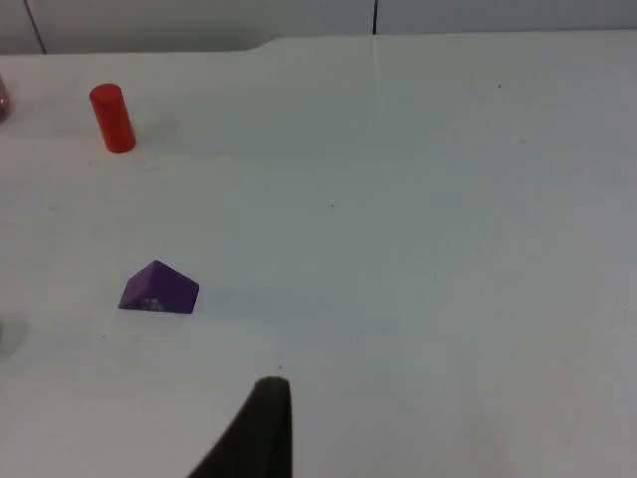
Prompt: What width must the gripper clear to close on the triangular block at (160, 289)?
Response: Around 3.8cm, I'd say.

